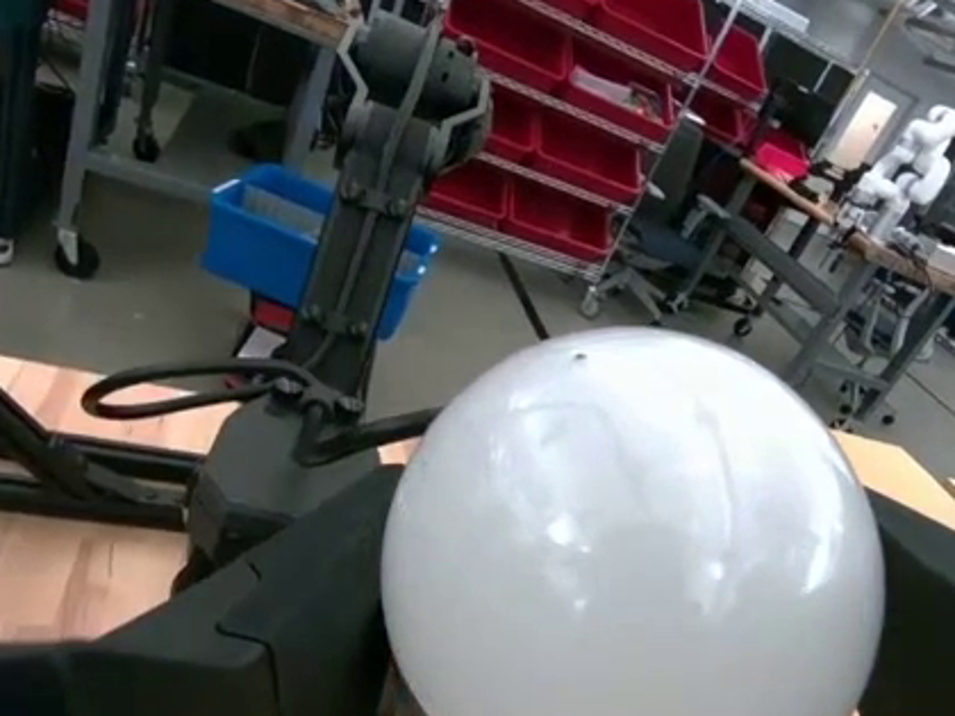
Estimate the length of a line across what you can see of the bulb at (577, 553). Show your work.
Physical size ~ 5.4 cm
Edge pixels: (383, 553), (881, 553)
Size in the image = 881 - 383 = 498 px
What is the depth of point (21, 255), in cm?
211.0
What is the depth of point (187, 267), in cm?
243.7
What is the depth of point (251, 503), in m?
0.257
